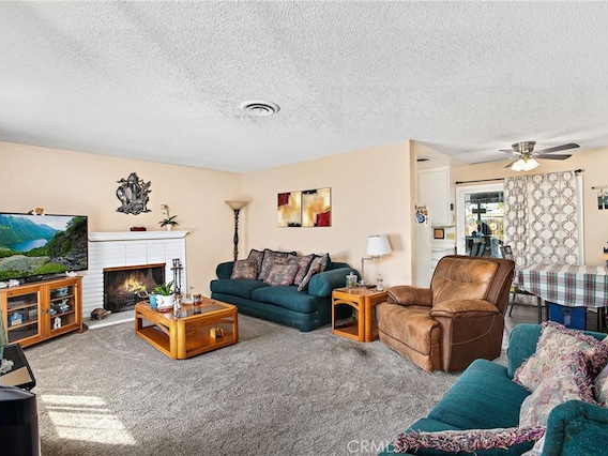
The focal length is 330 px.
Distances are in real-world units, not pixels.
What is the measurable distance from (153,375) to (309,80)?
2683 mm

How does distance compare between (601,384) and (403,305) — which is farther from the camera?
(403,305)

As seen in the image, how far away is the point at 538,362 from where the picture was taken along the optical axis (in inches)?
61.7

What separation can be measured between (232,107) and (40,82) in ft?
4.44

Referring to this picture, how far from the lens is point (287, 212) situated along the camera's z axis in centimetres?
559

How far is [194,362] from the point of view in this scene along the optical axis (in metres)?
3.11

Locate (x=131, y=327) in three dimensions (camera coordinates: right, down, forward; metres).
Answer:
(-2.18, 1.26, 4.32)

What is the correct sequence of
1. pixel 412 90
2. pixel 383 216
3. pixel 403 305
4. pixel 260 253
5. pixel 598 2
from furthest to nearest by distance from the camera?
pixel 260 253, pixel 383 216, pixel 403 305, pixel 412 90, pixel 598 2

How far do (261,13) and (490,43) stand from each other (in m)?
1.31

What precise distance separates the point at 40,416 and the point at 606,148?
6.67m

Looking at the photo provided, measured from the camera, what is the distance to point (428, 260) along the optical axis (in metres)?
5.16

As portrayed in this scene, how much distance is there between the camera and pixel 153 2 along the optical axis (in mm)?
1599

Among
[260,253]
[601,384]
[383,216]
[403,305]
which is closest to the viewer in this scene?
[601,384]

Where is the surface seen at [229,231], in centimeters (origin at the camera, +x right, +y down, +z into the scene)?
(-139, 7, 635)

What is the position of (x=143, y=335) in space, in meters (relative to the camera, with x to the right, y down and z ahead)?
(-1.78, 1.20, 3.79)

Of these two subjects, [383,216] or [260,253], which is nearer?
[383,216]

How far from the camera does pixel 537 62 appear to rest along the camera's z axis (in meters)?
2.12

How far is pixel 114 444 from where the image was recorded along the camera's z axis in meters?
1.97

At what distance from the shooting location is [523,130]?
357 cm

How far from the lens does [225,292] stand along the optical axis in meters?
5.08

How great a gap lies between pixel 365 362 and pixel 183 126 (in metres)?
2.93

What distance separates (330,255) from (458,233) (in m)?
2.48

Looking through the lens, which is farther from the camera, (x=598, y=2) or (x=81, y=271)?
(x=81, y=271)
